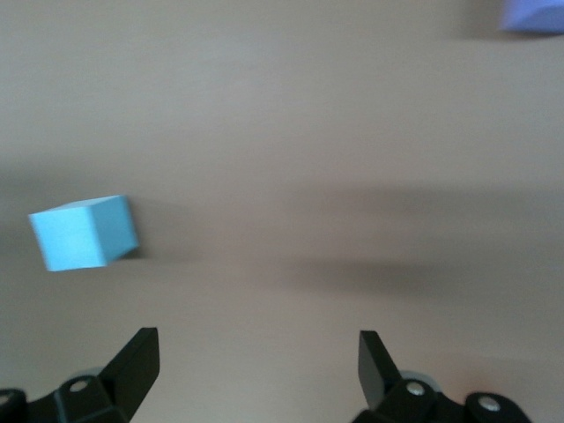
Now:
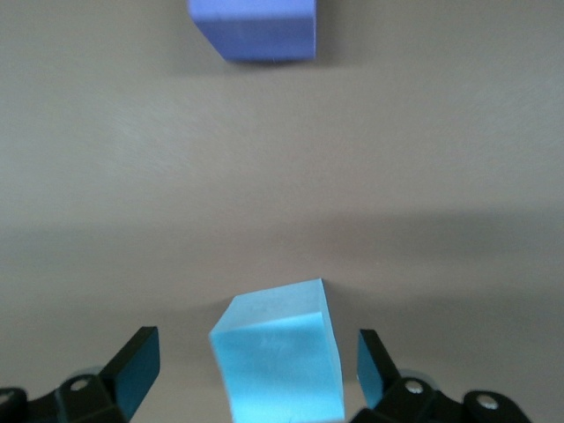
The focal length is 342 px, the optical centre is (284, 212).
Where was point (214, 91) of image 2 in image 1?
[489, 49]
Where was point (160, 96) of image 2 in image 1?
[446, 50]
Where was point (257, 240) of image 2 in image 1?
[498, 164]
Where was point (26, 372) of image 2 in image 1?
[301, 251]
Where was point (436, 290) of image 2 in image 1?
out of view
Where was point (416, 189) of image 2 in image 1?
out of view
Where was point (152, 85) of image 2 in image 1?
[440, 41]
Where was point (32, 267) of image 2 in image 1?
[319, 175]
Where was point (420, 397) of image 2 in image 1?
on the gripper
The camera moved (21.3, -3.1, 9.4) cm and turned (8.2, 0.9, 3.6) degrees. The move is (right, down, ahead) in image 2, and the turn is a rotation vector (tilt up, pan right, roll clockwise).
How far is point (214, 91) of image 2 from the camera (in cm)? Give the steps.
In image 1: (489, 49)
Lens distortion: small
Without the rotation = (489, 49) rotated by (-8.2, -0.9, -3.6) degrees = (462, 95)
Disparity in x = 462 − 214 = 248 px
Pixels from centre = 462 − 284 = 178 px
Depth = (focal length × move right − pixels from centre × move ahead) / disparity = (342 × 21.3 − 178 × 9.4) / 248 = (7284.6 − 1673.2) / 248 = 5611.4 / 248 = 22.6 cm
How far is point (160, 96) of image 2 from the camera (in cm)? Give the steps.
In image 1: (446, 50)
Lens distortion: small
Without the rotation = (446, 50) rotated by (-8.2, -0.9, -3.6) degrees = (422, 98)
Disparity in x = 422 − 160 = 262 px
Pixels from centre = 422 − 284 = 138 px
Depth = (focal length × move right − pixels from centre × move ahead) / disparity = (342 × 21.3 − 138 × 9.4) / 262 = (7284.6 − 1297.2) / 262 = 5987.4 / 262 = 22.9 cm
